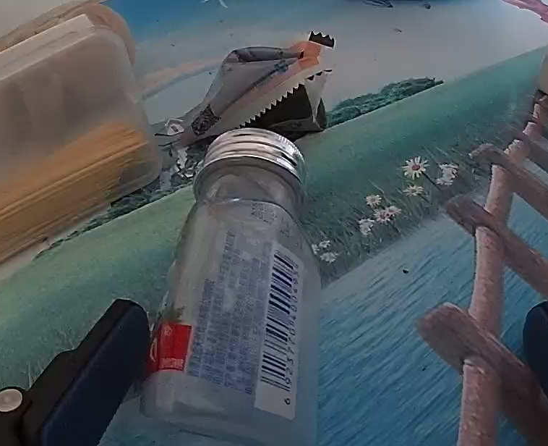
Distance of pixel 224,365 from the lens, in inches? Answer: Around 3.6 inches.
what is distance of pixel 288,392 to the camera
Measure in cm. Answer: Roughly 9.4 centimetres.
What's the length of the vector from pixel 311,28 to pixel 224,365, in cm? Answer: They're about 19.4 centimetres apart.
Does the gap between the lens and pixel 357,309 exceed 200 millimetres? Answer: no
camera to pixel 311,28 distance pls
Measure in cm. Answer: Roughly 22.6 centimetres from the viewpoint.
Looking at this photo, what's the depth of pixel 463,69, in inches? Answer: Estimated at 7.5 inches.
